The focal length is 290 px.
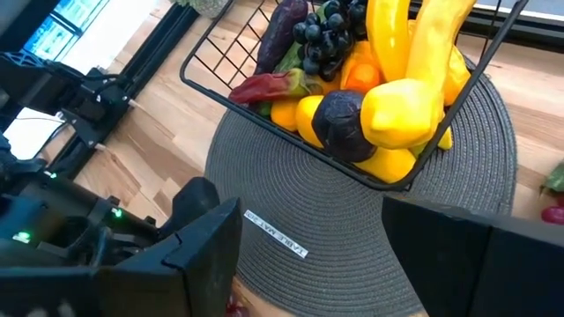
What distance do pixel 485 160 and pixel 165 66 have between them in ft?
1.866

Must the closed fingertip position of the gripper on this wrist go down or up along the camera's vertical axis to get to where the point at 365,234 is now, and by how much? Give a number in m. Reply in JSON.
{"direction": "down", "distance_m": 0.061}

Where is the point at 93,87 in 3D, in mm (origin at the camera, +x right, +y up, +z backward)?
(-377, 139, -548)

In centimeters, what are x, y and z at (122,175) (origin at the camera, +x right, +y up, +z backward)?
(-29.5, -2.9, -50.6)

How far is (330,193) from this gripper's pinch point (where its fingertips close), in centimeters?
22.9

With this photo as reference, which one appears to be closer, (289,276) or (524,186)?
(524,186)

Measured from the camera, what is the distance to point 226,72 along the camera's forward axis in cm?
49.4

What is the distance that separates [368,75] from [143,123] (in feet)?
1.459

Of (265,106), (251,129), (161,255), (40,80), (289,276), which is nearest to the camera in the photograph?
(161,255)

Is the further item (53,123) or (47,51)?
(47,51)

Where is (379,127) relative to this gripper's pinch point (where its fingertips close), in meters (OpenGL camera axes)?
(0.049, 0.040, -0.079)

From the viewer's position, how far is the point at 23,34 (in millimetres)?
712

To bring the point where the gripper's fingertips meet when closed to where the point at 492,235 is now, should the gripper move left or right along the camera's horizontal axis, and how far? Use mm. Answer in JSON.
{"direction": "right", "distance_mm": 33}

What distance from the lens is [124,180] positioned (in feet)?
1.635

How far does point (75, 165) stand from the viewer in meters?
0.556

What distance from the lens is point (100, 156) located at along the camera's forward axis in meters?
0.556

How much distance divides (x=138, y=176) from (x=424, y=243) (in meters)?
0.502

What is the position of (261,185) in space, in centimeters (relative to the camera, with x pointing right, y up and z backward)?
(-3.6, -3.4, -37.7)

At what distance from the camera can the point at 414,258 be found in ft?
0.281

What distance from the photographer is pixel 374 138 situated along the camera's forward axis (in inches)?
7.83

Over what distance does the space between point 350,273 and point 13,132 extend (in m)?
0.950

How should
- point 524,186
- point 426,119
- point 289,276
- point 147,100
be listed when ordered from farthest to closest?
point 147,100 → point 289,276 → point 524,186 → point 426,119

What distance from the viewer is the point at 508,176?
0.874ft

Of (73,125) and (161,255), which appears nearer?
(161,255)

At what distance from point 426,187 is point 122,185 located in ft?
1.574

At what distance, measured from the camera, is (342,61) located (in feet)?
1.032

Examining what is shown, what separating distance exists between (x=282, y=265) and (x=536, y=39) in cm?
35.8
